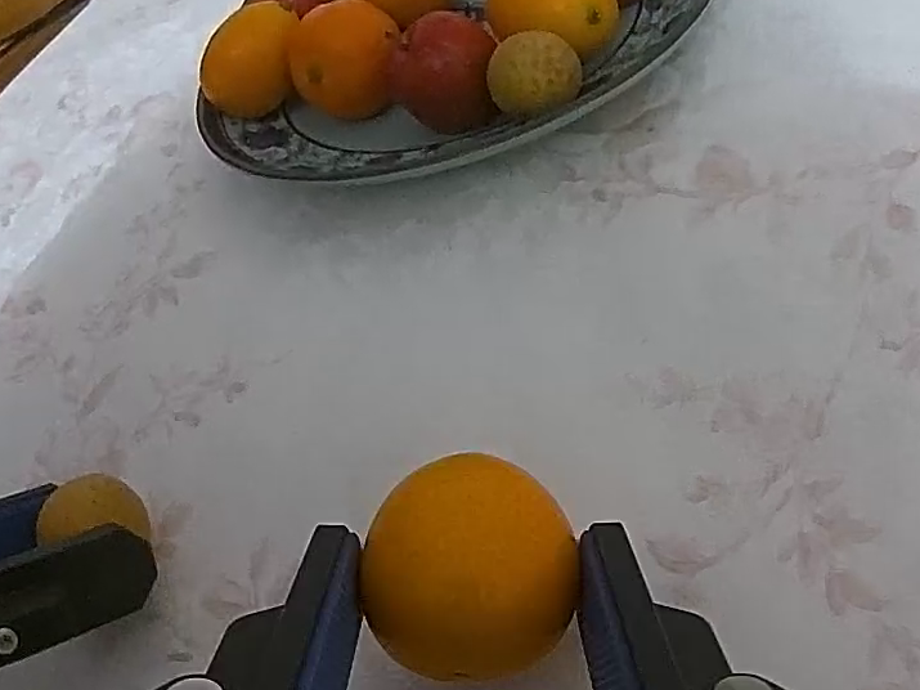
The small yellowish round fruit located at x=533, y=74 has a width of 2 centimetres.
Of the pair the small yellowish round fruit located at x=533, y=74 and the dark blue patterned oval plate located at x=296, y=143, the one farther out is the dark blue patterned oval plate.
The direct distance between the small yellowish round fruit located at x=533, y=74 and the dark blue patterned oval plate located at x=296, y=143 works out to 8 centimetres.
